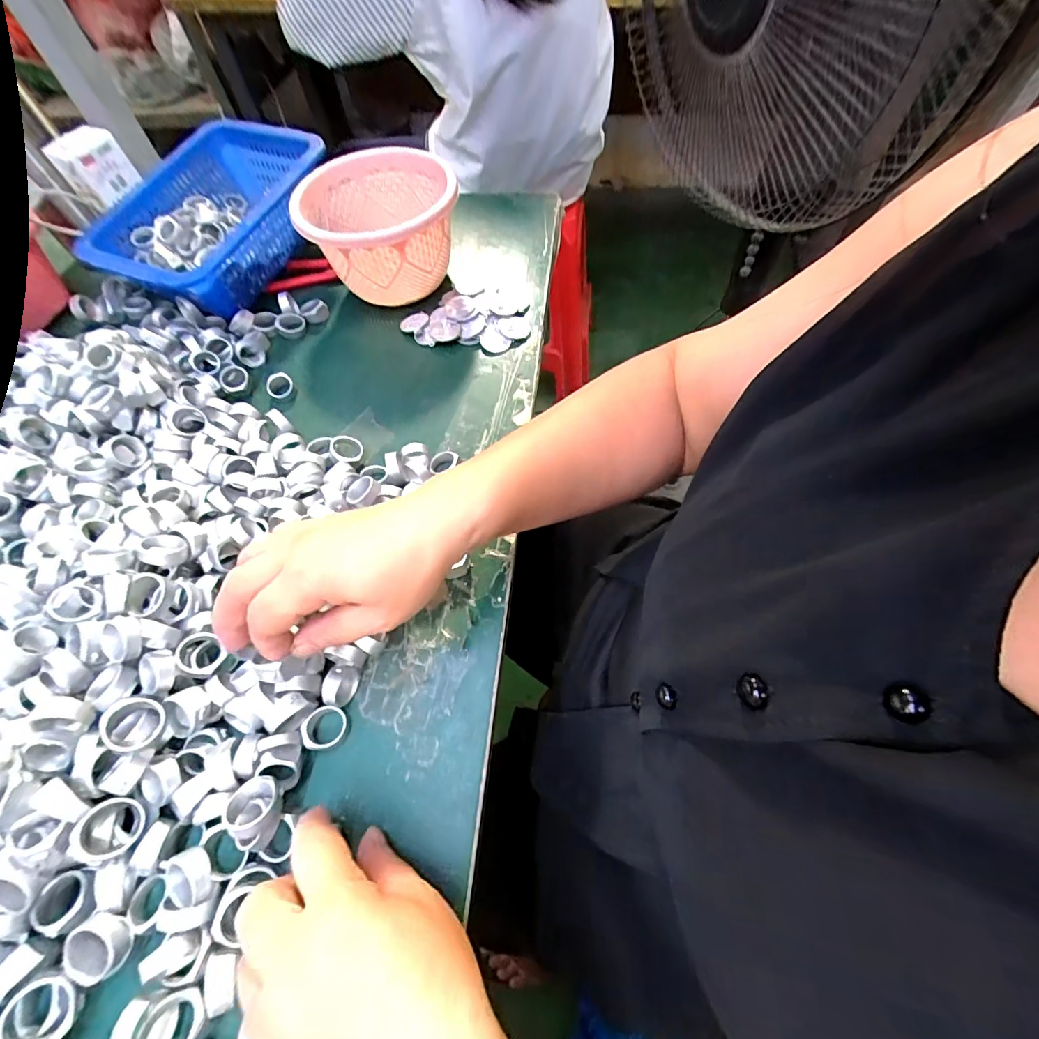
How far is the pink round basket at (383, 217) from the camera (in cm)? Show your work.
Edge pixels: (289, 207), (454, 207)
Real size ~ 16.1 cm
Size in pixels = 454 - 289 = 165 px
Focal length ~ 460 px
Distance = focal length * real size / size in pixels = 460 * 16.1 / 165 = 44.9 cm
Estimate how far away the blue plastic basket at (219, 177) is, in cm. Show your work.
Edge pixels: (75, 255), (325, 147)
Real size ~ 27.3 cm
Size in pixels = sqrt((325 - 75)**2 + (255 - 147)**2) = 272 px
Distance = focal length * real size / size in pixels = 460 * 27.3 / 272 = 46.2 cm
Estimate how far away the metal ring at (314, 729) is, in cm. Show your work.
Edge pixels: (299, 728), (348, 728)
Real size ~ 2.9 cm
Size in pixels = 348 - 299 = 49 px
Distance = focal length * real size / size in pixels = 460 * 2.9 / 49 = 27.2 cm
